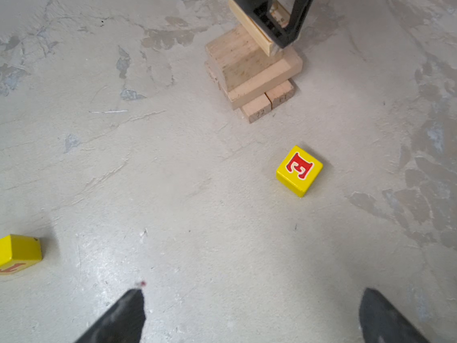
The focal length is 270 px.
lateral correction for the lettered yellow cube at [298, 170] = right
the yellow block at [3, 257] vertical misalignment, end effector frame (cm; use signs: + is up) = -6.9
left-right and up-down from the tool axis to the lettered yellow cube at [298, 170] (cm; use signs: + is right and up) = 4.0, -2.5
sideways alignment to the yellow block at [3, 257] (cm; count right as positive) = -18.4
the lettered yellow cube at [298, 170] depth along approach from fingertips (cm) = 13.1
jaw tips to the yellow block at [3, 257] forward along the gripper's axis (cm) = 8.9
